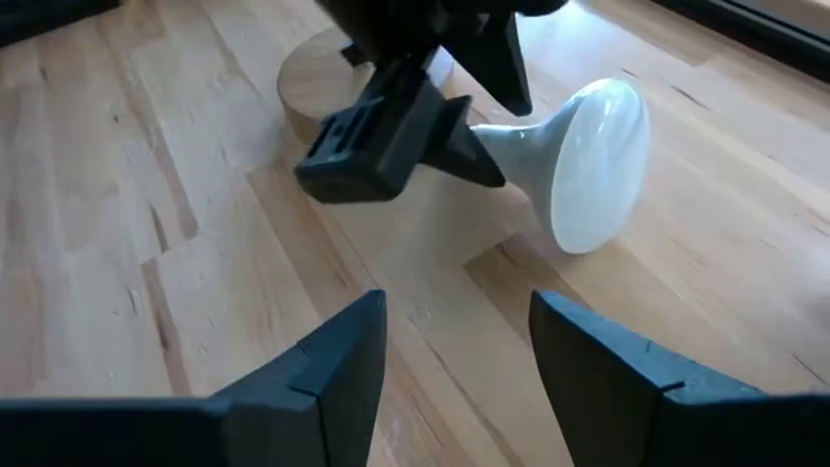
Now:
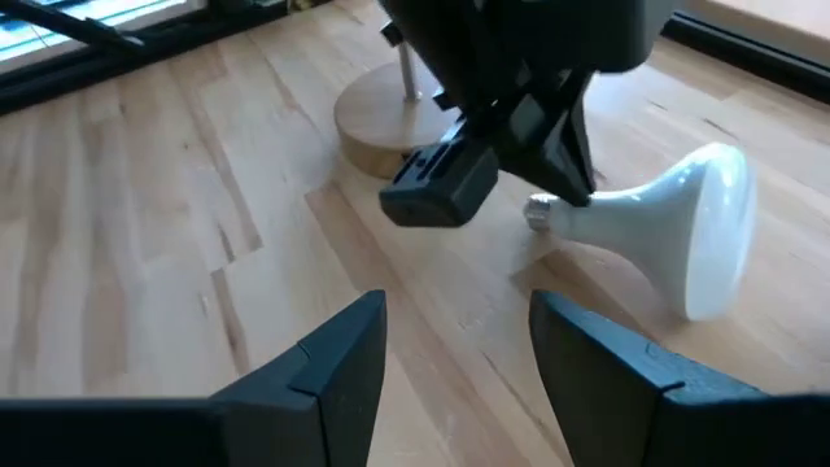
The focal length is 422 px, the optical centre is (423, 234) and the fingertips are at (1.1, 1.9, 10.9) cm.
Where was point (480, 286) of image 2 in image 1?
[431, 277]
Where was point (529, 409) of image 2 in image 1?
[478, 408]
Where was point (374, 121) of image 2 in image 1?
[320, 90]
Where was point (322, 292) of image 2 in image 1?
[263, 285]
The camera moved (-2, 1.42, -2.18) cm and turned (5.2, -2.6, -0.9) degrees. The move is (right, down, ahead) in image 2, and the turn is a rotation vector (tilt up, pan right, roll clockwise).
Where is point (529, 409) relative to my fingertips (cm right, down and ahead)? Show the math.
In image 1: (478, 408)
Lens distortion: small
With the camera's turn undone = (478, 408) rotated by (-5.2, 2.6, 0.9) degrees = (497, 457)
Shift in y = 457 - 409 = 48 px
Pixels from centre = 457 - 234 = 223 px
Depth = (focal length * move down - pixels from centre * move ahead) / shift = (422 * 1.42 - 223 * (-2.18)) / 48 = (599.24 - (-486.14)) / 48 = 1085.38 / 48 = 22.6 cm
Right of the camera = (x - centre x) * depth / focal length = (529 - 423) * 22.6 / 422 = 5.7 cm
Down from the camera = (y - centre y) * depth / focal length = (409 - 234) * 22.6 / 422 = 9.4 cm
Offset = (right, down, depth) - fingertips = (5.7, 9.4, 22.6) - (1.1, 1.9, 10.9) = (4.6, 7.5, 11.7) cm
Between the fingers? no
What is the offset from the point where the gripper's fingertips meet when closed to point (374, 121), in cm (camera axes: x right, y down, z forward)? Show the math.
In image 1: (320, 90)
Lens distortion: small
With the camera's turn undone = (320, 90) rotated by (-5.2, 2.6, 0.9) degrees = (344, 131)
Shift in x = 344 - 374 = -30 px
Pixels from centre = 344 - 423 = -79 px
Depth = (focal length * move right - pixels from centre * move ahead) / shift = (422 * (-2) - (-79) * (-2.18)) / (-30) = (-844 - 172.22) / (-30) = -1016.22 / (-30) = 33.9 cm
Right of the camera = (x - centre x) * depth / focal length = (374 - 423) * 33.9 / 422 = -3.9 cm
Down from the camera = (y - centre y) * depth / focal length = (121 - 234) * 33.9 / 422 = -9.1 cm
Offset = (right, down, depth) - fingertips = (-3.9, -9.1, 33.9) - (1.1, 1.9, 10.9) = (-5.0, -11.0, 23.0) cm
Between the fingers? no
